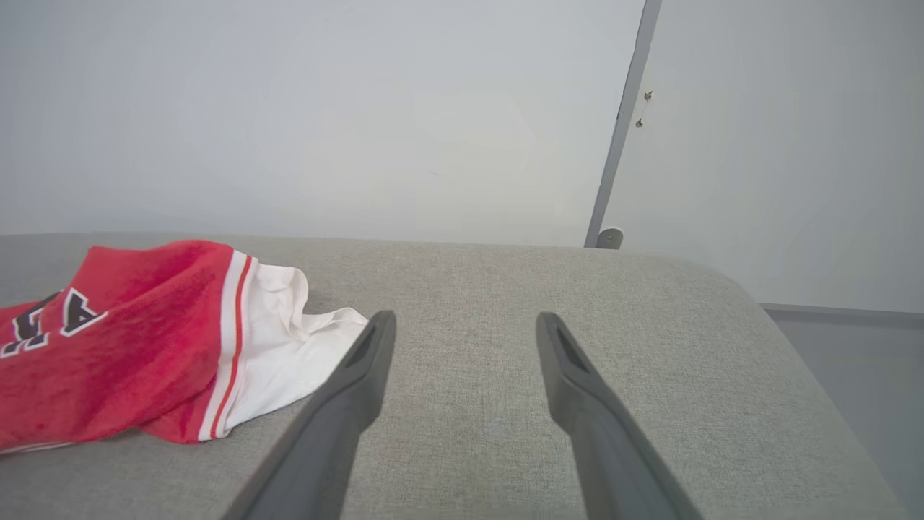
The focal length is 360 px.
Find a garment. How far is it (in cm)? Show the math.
Location: (171, 347)
Endpoints: (176, 242), (186, 443)
Apparent span = sqrt((186 - 176)^2 + (443 - 242)^2) = 201 px
Real span ≈ 13.3 cm
Distance = focal length * real span / apparent span = 360 * 13.3 / 201 = 23.8 cm
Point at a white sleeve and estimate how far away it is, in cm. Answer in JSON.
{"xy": [297, 344], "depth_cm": 26.8}
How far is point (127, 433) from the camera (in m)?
0.231
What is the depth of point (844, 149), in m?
0.534
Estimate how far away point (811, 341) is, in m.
0.759
